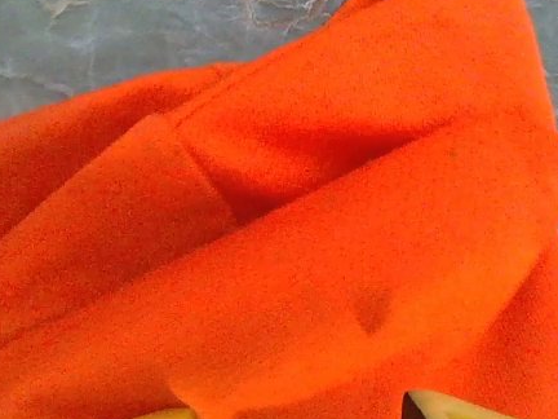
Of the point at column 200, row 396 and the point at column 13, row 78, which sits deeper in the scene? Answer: the point at column 13, row 78
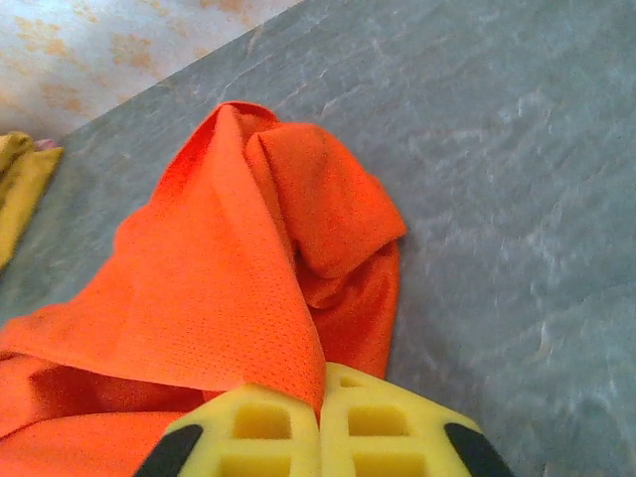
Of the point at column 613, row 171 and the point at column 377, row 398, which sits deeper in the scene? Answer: the point at column 613, row 171
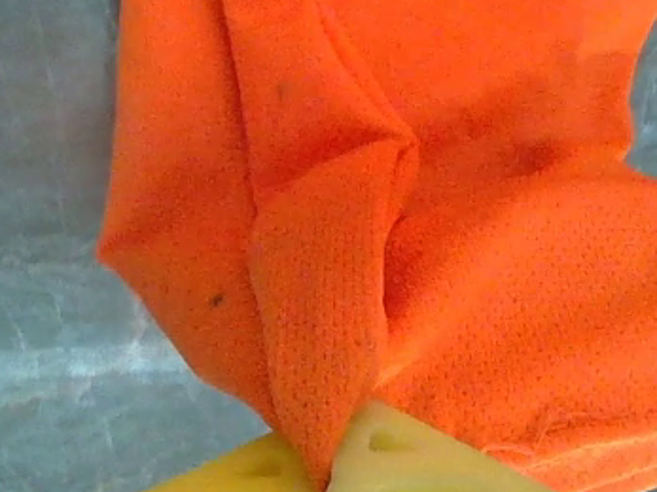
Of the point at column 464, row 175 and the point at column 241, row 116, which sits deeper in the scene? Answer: the point at column 464, row 175
